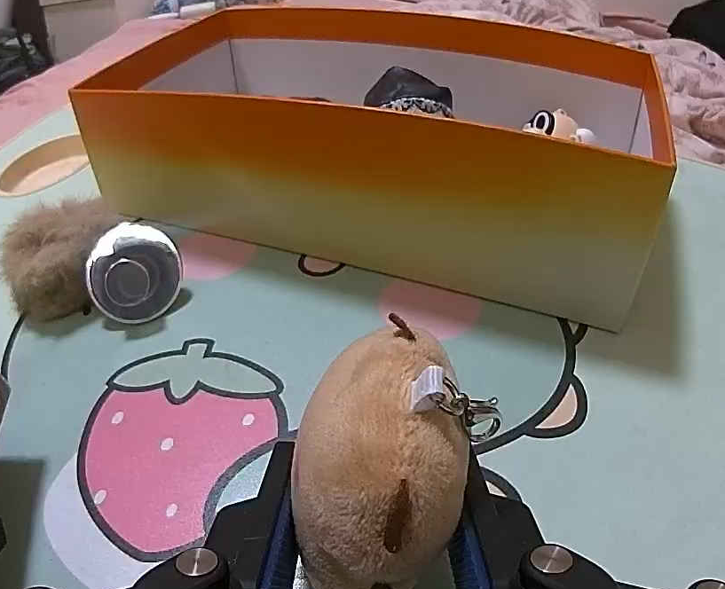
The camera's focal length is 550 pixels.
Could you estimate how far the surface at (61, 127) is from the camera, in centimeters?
Roughly 34.5 cm.
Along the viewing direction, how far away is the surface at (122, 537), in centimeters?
Estimated at 13.0 cm.
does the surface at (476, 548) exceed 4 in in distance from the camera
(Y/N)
N.
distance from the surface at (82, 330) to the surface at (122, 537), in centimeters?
I'd say 9.1 cm.
